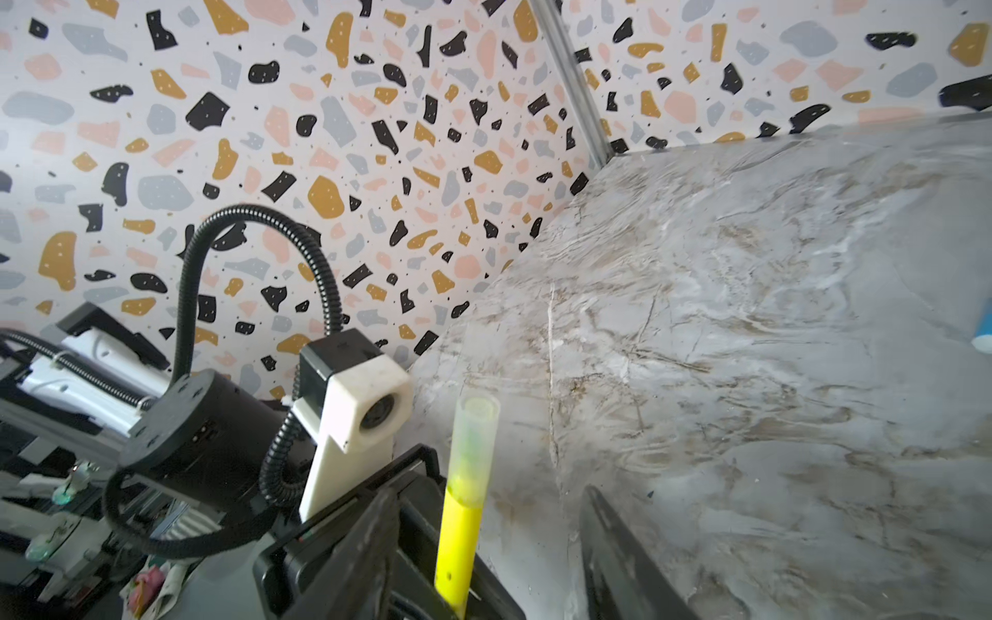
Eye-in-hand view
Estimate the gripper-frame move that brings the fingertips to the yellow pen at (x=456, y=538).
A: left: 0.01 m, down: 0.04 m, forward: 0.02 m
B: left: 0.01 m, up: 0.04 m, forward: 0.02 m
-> A: left: 0.01 m, down: 0.04 m, forward: 0.02 m
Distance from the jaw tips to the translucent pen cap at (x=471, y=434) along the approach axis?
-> 0.03 m
